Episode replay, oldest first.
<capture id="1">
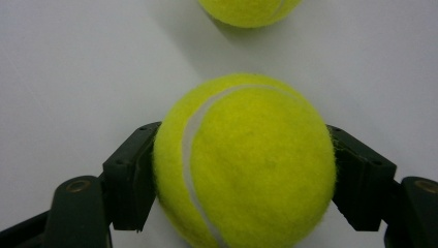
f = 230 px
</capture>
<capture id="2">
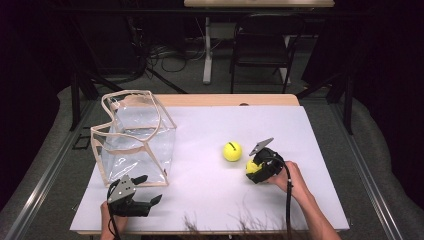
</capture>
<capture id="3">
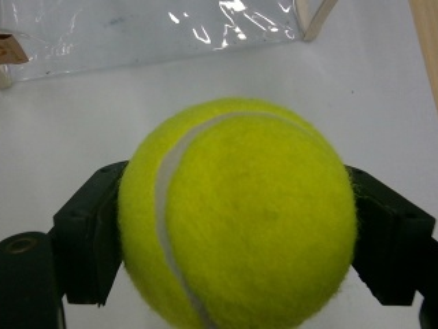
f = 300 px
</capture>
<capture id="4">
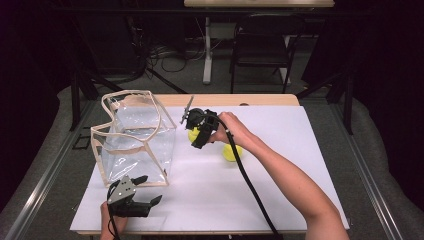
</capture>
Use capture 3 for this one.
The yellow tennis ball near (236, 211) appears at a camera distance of 6.4 cm.
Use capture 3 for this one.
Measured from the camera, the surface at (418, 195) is 27.8 cm away.
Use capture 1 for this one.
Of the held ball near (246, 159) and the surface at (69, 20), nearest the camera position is the held ball near (246, 159).
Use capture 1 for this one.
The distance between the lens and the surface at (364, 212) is 6.9 cm.
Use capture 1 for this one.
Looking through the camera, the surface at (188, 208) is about 6.4 cm away.
